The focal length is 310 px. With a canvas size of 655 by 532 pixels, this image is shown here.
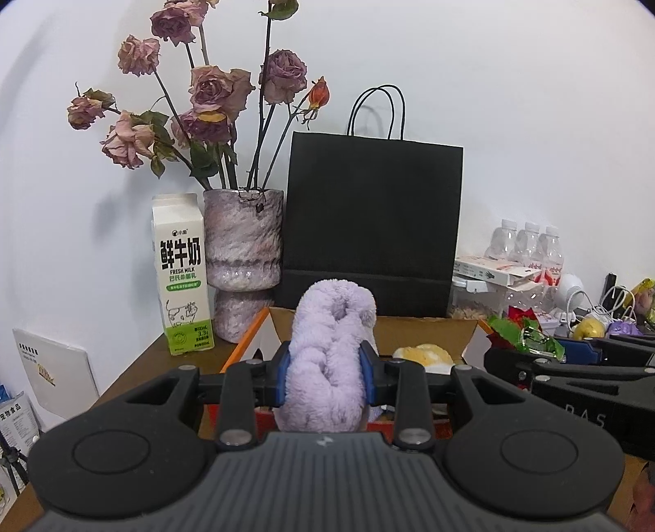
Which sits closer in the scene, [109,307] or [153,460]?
[153,460]

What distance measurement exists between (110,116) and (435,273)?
2.361 ft

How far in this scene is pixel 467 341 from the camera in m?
0.432

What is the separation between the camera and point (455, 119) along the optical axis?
483 millimetres

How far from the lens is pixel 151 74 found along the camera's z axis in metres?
0.456

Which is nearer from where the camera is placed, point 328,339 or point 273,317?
point 328,339

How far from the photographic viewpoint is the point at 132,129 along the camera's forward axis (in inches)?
11.14

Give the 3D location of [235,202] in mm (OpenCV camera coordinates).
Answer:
(-124, -97, 398)

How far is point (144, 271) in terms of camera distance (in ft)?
1.829

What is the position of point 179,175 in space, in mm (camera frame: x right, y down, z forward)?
(-279, -186, 513)

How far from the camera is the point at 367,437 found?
60 mm

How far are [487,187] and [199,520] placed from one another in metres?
0.617

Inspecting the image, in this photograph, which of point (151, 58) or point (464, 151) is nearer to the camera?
point (151, 58)

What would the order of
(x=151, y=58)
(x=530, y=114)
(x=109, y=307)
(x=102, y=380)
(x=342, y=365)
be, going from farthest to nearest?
(x=102, y=380) → (x=109, y=307) → (x=530, y=114) → (x=151, y=58) → (x=342, y=365)

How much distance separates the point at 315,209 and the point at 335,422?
1.142ft

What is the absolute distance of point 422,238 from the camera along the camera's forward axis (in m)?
0.421

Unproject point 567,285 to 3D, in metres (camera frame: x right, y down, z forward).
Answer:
(0.514, 0.027, 0.499)

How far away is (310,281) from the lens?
44.1cm

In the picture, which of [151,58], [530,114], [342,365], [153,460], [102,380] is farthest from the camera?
[102,380]

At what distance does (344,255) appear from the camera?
1.424 feet

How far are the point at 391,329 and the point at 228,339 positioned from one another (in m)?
0.254

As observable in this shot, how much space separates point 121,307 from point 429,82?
0.793 m

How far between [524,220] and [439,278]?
0.282 meters
